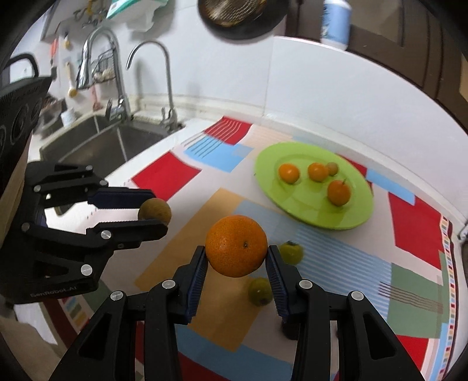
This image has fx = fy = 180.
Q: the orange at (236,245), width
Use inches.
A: 1.5
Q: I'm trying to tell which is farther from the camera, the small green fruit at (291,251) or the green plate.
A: green plate
